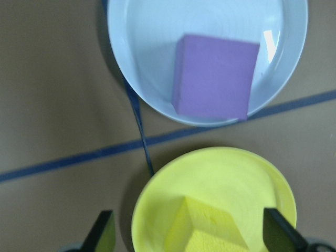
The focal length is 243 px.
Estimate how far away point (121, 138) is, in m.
0.262
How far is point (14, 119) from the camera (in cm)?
25.0
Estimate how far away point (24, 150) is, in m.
0.258
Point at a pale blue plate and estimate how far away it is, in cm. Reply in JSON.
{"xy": [157, 31], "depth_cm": 24.0}
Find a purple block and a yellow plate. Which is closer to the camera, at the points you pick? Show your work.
Purple block: pixel (215, 75), depth ≈ 18.6 cm
Yellow plate: pixel (231, 179), depth ≈ 27.9 cm
Compare the depths: 18.6 < 27.9
Closer to the camera: purple block
